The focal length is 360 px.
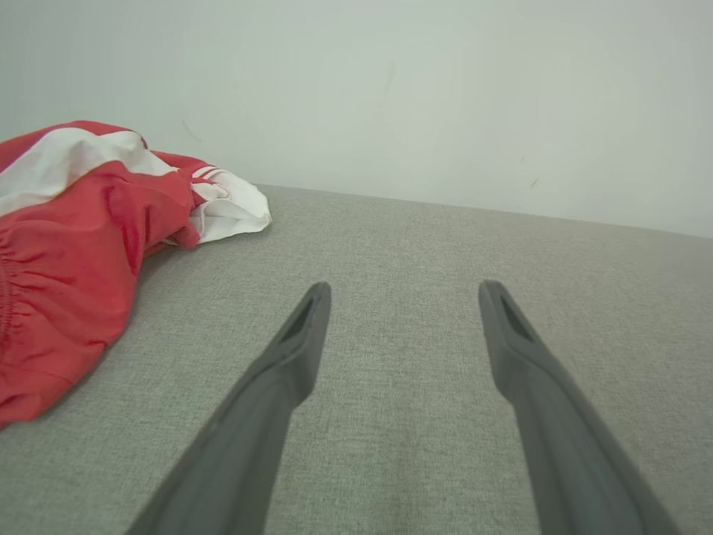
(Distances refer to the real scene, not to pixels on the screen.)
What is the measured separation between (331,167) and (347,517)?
585mm

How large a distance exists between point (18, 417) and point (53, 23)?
68.7cm

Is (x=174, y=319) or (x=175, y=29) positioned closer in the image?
(x=174, y=319)

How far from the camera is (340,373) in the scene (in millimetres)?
225

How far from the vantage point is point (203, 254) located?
33.3cm

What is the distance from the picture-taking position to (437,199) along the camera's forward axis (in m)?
0.67

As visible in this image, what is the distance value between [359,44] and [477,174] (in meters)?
0.29

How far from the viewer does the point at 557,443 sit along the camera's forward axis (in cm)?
6.0

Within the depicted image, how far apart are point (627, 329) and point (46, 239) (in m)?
0.42

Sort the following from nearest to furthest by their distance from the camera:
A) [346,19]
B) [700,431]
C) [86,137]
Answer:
[700,431]
[86,137]
[346,19]

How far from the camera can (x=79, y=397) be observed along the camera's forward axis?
212mm

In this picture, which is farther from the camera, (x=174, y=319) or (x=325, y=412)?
(x=174, y=319)

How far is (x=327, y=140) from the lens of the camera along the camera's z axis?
0.64 m

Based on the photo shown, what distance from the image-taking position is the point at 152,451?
0.618ft

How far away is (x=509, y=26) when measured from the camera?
529mm

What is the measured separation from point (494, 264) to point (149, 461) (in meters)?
0.30

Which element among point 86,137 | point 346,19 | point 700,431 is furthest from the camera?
point 346,19

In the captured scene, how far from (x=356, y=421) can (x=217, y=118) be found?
23.96 inches

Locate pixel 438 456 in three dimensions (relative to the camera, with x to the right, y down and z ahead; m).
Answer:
(0.044, 0.102, 0.185)

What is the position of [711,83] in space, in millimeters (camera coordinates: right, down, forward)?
(582, -308, 516)

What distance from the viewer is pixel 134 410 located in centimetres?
20.5

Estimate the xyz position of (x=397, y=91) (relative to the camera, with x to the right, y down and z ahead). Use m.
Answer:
(0.069, -0.287, 0.594)

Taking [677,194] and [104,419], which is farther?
[677,194]
